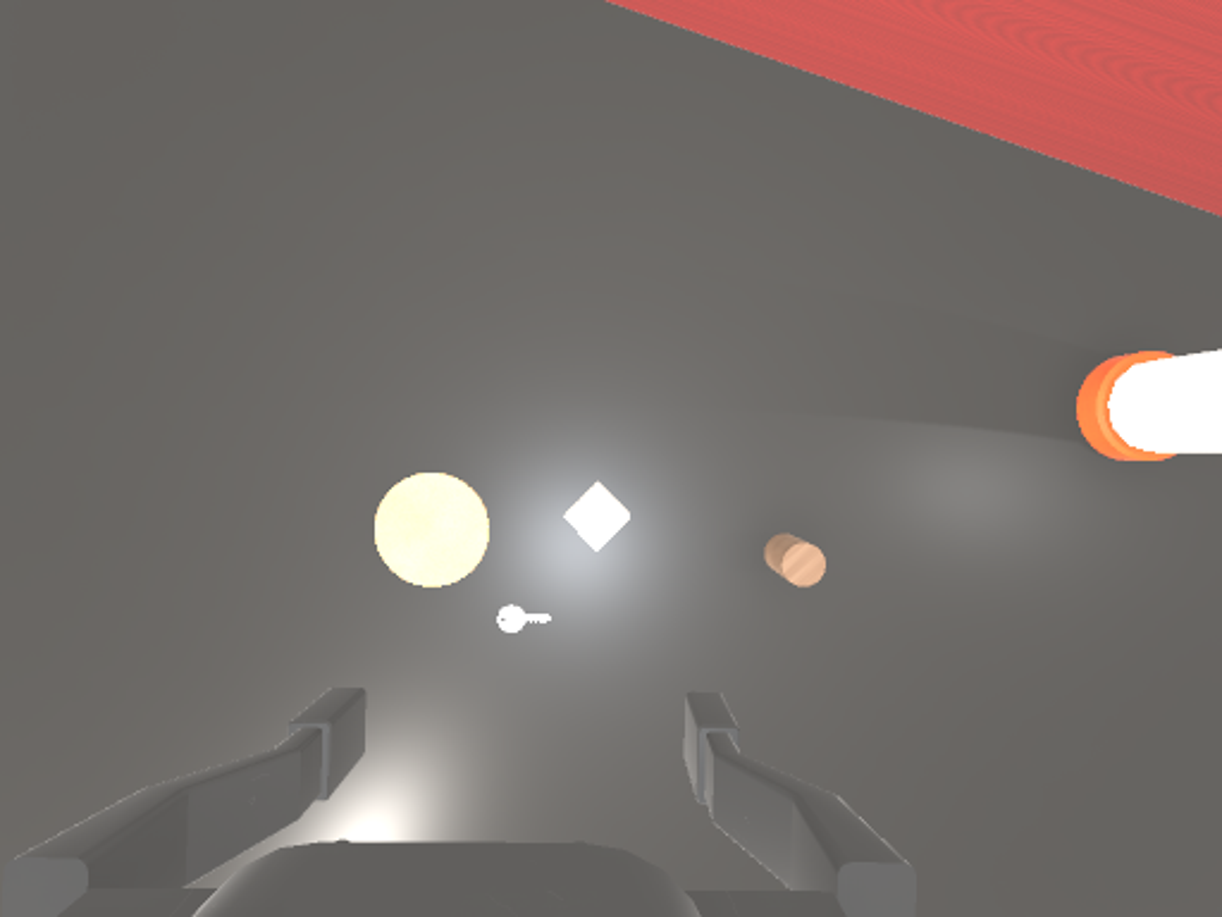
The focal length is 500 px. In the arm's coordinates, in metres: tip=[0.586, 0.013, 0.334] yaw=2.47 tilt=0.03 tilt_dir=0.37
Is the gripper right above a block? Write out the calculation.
Block: pixel (597, 514)
Spot straight below the gripper: (581, 537)
Error right in the picture ≈ 0.014 m
Error up in the picture ≈ 0.025 m
Picture right, in the arm's axes = (cos(yaw), sin(yaw)) = (cos(2.47), sin(2.47)) = (-0.783, 0.622)
Picture up, in the arm's axes = (-sin(yaw), cos(yaw)) = (-0.622, -0.783)
Move = error right × picture right + error up × picture up = 0.014 × (-0.783, 0.622) + 0.025 × (-0.622, -0.783) = (-0.027, -0.011) m
Target = tip + move = (0.586, 0.013) + (-0.027, -0.011) = (0.559, 0.002) m
Length of the move = √((-0.027)² + (-0.011)²) = 0.029 m
Lined up (within 0.02 m)? 0.029 ≥ 0.02, so no
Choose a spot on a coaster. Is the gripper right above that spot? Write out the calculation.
Coaster: pixel (433, 528)
Spot straight below the gripper: (581, 537)
Error right in the picture ≈ -0.125 m
Error up in the picture ≈ 0.005 m
Picture right, in the arm's axes = (cos(yaw), sin(yaw)) = (cos(2.47), sin(2.47)) = (-0.783, 0.622)
Picture up, in the arm's axes = (-sin(yaw), cos(yaw)) = (-0.622, -0.783)
Move = error right × picture right + error up × picture up = -0.125 × (-0.783, 0.622) + 0.005 × (-0.622, -0.783) = (0.095, -0.082) m
Target = tip + move = (0.586, 0.013) + (0.095, -0.082) = (0.681, -0.069) m
Length of the move = √(0.095² + (-0.082)²) = 0.125 m
Lined up (within 0.02 m)? 0.125 ≥ 0.02, so no
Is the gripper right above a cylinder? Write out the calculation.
Cylinder: pixel (795, 559)
Spot straight below the gripper: (581, 537)
Error right in the picture ≈ 0.167 m
Error up in the picture ≈ -0.005 m
Picture right, in the arm's axes = (cos(yaw), sin(yaw)) = (cos(2.47), sin(2.47)) = (-0.783, 0.622)
Picture up, in the arm's axes = (-sin(yaw), cos(yaw)) = (-0.622, -0.783)
Move = error right × picture right + error up × picture up = 0.167 × (-0.783, 0.622) + (-0.005) × (-0.622, -0.783) = (-0.128, 0.108) m
Target = tip + move = (0.586, 0.013) + (-0.128, 0.108) = (0.458, 0.121) m
Length of the move = √((-0.128)² + 0.108²) = 0.167 m
Lined up (within 0.02 m)? 0.167 ≥ 0.02, so no
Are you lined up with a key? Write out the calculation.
Key: pixel (519, 617)
Spot straight below the gripper: (581, 537)
Error right in the picture ≈ -0.051 m
Error up in the picture ≈ -0.068 m
Picture right, in the arm's axes = (cos(yaw), sin(yaw)) = (cos(2.47), sin(2.47)) = (-0.783, 0.622)
Picture up, in the arm's axes = (-sin(yaw), cos(yaw)) = (-0.622, -0.783)
Move = error right × picture right + error up × picture up = -0.051 × (-0.783, 0.622) + (-0.068) × (-0.622, -0.783) = (0.082, 0.022) m
Target = tip + move = (0.586, 0.013) + (0.082, 0.022) = (0.668, 0.035) m
Length of the move = √(0.082² + 0.022²) = 0.085 m
Lined up (within 0.02 m)? 0.085 ≥ 0.02, so no
